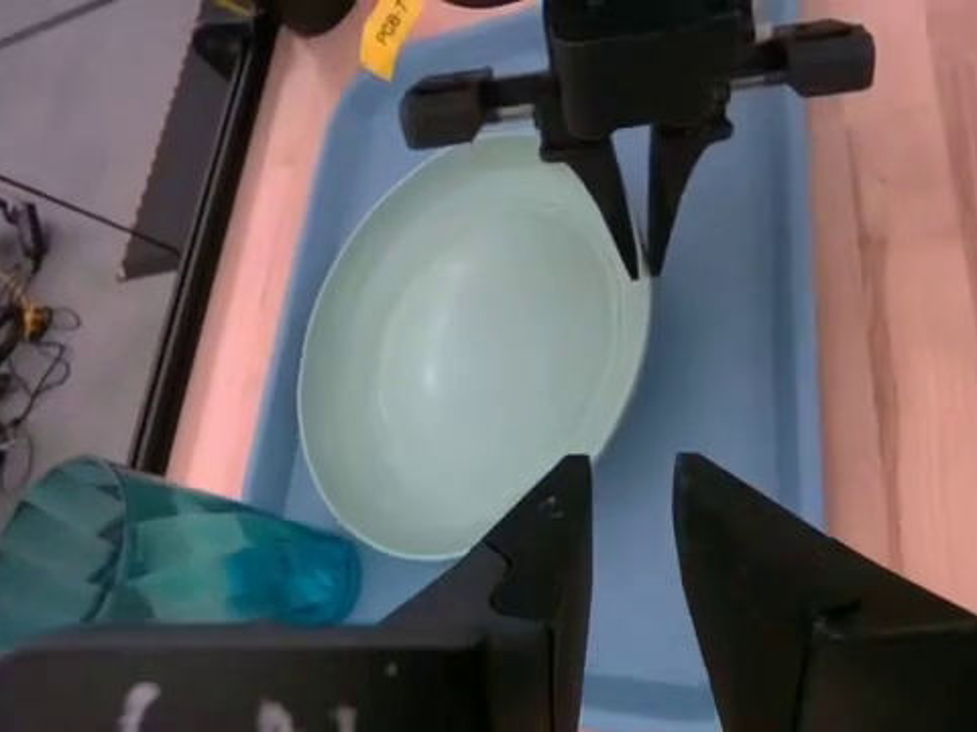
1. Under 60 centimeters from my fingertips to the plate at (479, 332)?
yes
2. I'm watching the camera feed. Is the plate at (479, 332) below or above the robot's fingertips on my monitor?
Above.
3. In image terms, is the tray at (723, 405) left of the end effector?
no
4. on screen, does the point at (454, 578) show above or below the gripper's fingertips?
Below.
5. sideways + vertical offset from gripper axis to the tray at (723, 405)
Right by 0.066 meters, then down by 0.076 meters.
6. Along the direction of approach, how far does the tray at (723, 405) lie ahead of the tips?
Approx. 0.215 meters.
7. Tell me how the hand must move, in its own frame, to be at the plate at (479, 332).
Left by 0.070 meters, then down by 0.062 meters, then forward by 0.299 meters.
